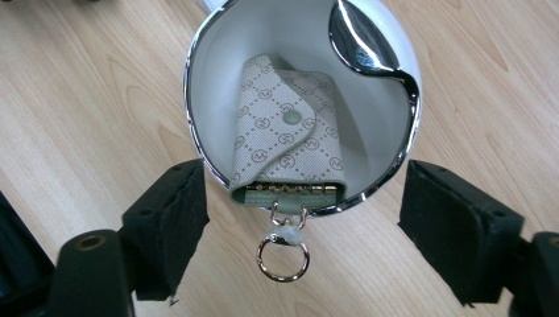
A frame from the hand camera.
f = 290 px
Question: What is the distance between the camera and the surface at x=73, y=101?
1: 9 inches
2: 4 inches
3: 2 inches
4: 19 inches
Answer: 1: 9 inches

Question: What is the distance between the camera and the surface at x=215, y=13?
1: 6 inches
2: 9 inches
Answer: 1: 6 inches

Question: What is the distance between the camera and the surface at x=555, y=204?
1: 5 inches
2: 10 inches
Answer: 2: 10 inches

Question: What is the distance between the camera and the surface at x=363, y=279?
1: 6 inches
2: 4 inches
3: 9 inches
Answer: 3: 9 inches

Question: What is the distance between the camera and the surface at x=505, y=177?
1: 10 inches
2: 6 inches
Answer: 1: 10 inches

